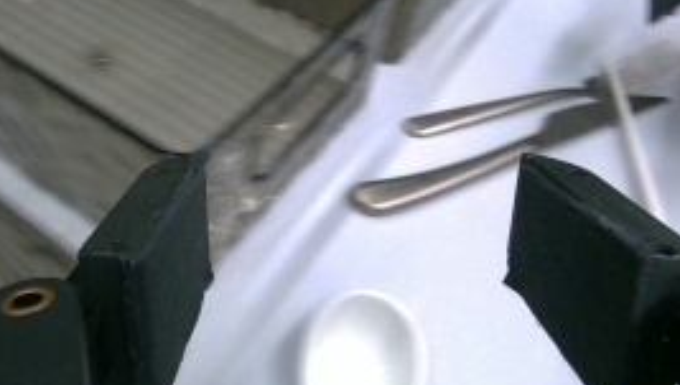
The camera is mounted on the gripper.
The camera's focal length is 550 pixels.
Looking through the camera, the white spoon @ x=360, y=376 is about 21 cm away.
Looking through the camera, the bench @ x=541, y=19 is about 39 cm away.
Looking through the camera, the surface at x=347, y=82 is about 26 cm away.
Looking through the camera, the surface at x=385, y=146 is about 29 cm away.
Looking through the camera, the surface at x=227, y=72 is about 30 cm away.
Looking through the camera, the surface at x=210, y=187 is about 18 cm away.
